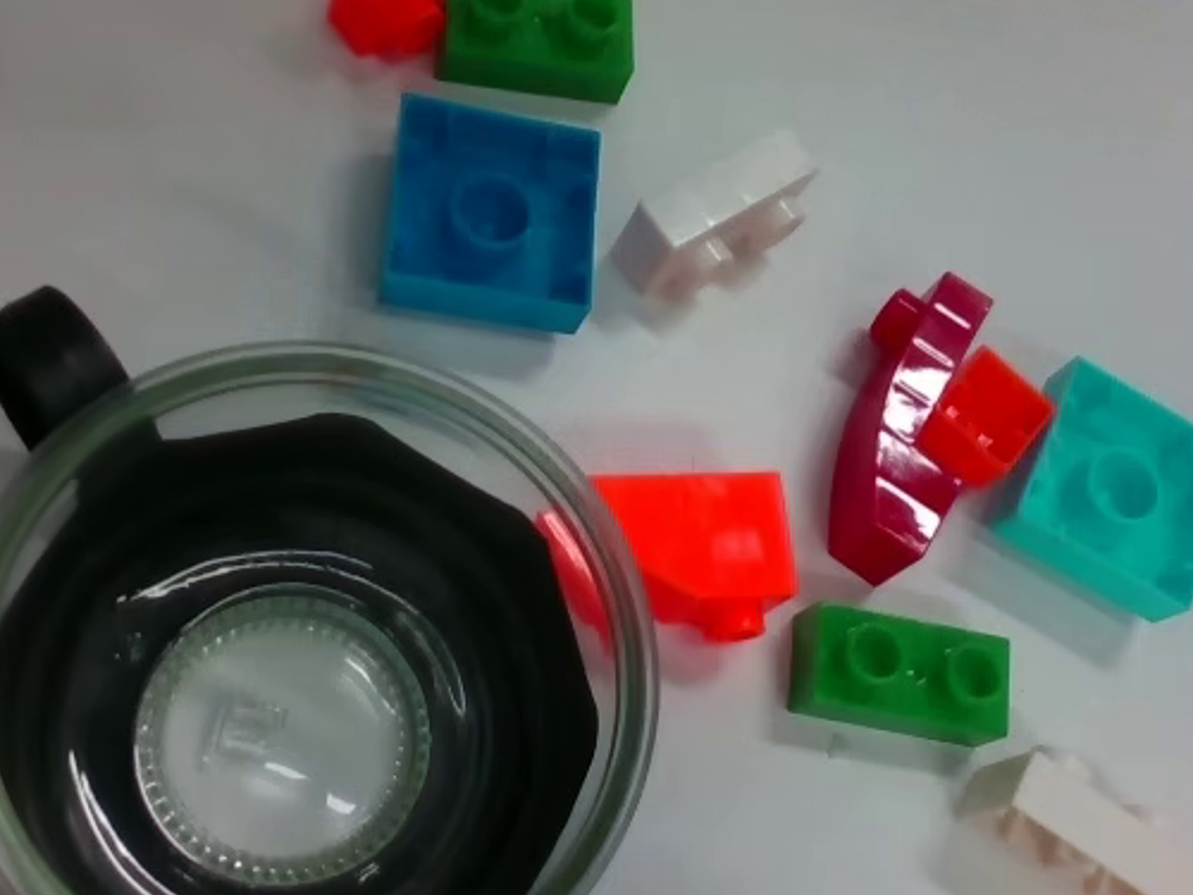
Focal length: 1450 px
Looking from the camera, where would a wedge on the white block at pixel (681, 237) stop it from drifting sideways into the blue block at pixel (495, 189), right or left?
left
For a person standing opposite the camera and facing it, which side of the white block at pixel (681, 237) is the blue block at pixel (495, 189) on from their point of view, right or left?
right
